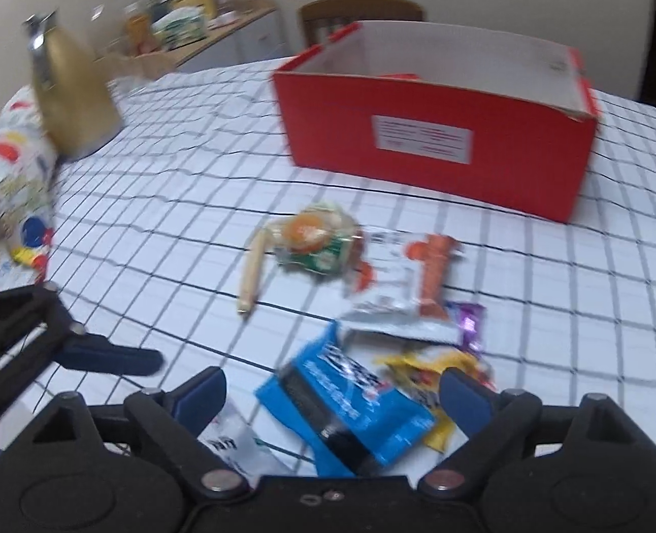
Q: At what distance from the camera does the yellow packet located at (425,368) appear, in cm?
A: 18.7 cm
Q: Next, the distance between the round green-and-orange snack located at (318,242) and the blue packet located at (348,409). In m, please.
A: 0.124 m
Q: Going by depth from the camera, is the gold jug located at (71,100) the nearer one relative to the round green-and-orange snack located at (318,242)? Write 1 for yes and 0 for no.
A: 0
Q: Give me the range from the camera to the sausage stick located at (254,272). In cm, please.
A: 28.9 cm
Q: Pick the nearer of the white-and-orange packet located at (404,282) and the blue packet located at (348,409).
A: The blue packet
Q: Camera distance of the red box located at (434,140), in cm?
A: 28.7 cm
